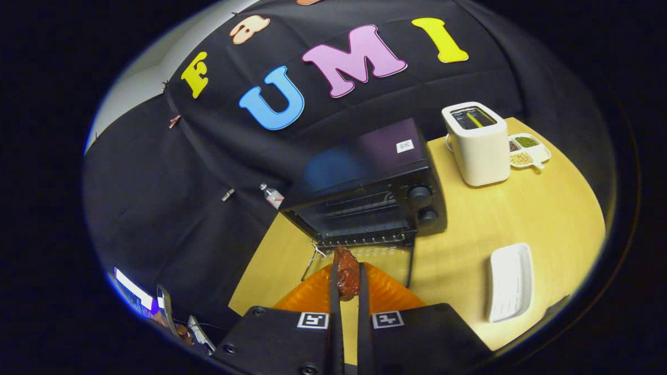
What's the z-distance of the white slot toaster near x=478, y=144 from the camera? (Unit: cm) Tell me briefly.
Answer: Somewhere near 25.6 cm.
What's the z-distance of the spot at pixel x=421, y=113 from the camera? (Unit: cm) Tell me briefly.
Answer: Somewhere near 63.0 cm.
What's the z-distance of the orange plate near x=386, y=292 from the camera? (Unit: cm) Tell me briefly.
Answer: Somewhere near 8.4 cm.
